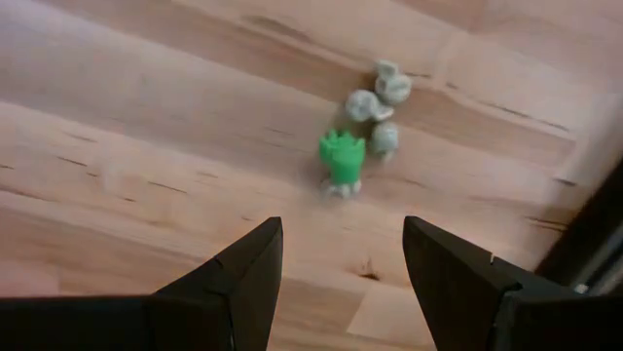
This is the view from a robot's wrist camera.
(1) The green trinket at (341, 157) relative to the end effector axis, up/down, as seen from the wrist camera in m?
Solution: 0.020 m up
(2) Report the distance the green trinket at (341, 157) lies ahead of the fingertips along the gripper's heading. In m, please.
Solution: 0.019 m
